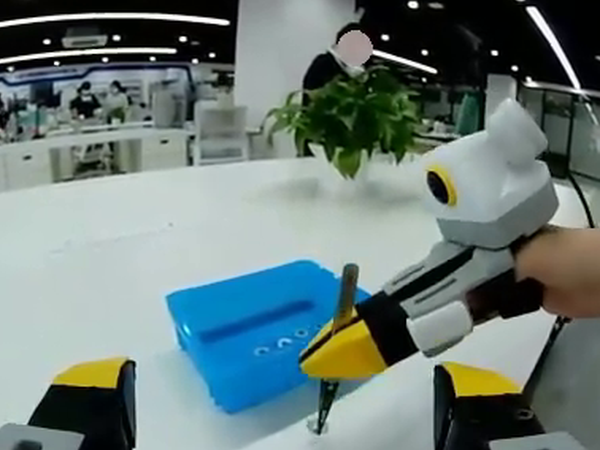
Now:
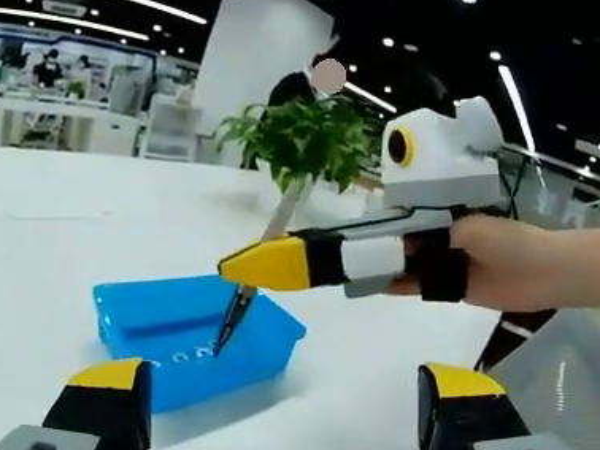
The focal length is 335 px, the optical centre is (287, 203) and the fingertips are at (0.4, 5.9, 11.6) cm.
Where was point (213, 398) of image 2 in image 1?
[294, 389]
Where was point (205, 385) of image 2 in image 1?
[286, 376]
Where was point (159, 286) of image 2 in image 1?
[232, 283]
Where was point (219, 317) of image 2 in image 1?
[304, 304]
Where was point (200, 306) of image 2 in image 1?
[279, 296]
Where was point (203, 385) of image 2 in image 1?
[284, 376]
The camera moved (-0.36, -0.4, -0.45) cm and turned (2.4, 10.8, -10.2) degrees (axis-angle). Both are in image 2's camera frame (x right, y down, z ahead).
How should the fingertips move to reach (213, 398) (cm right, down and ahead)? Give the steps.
In image 1: (294, 389)
Lens distortion: too large to triangulate
Depth ≈ 24.2 cm
Right of the camera ≈ -6.2 cm
Down from the camera ≈ 16.3 cm
Offset = (right, down, depth) − fingertips = (-6.2, 16.3, 24.2) − (0.4, 5.9, 11.6) = (-6.6, 10.4, 12.6) cm
Between the fingers? no
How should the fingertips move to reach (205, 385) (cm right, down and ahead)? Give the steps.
In image 1: (286, 376)
Lens distortion: too large to triangulate
Depth ≈ 22.9 cm
Right of the camera ≈ -6.4 cm
Down from the camera ≈ 14.3 cm
Offset = (right, down, depth) − fingertips = (-6.4, 14.3, 22.9) − (0.4, 5.9, 11.6) = (-6.8, 8.4, 11.3) cm
Between the fingers? no
